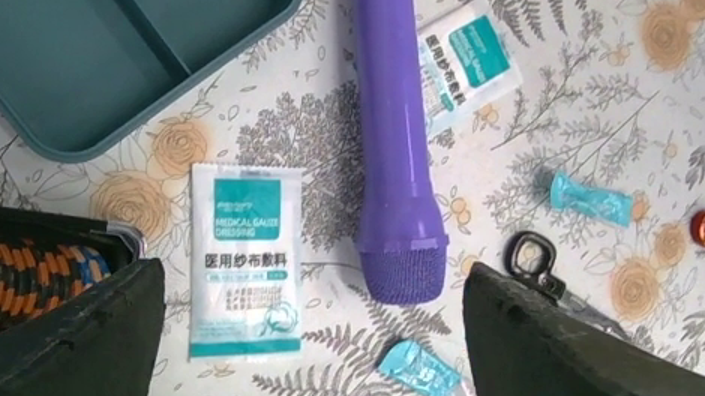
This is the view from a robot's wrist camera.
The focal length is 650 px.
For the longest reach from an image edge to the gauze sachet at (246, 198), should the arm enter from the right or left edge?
right

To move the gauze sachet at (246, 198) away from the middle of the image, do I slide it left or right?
left

